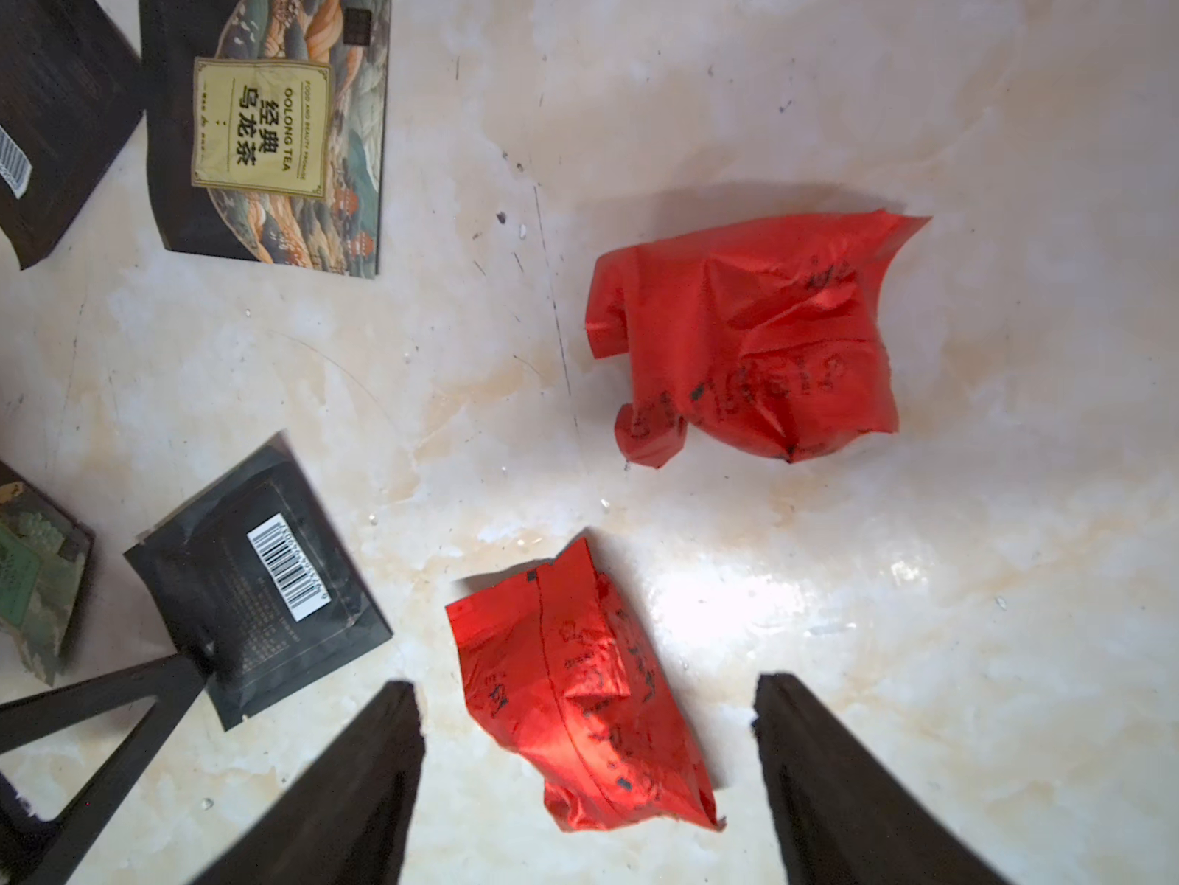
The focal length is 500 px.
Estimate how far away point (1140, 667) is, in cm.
13.2
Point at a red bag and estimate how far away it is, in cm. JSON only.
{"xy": [562, 677], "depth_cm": 14.3}
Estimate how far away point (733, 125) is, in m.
0.136
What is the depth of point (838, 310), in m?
0.121
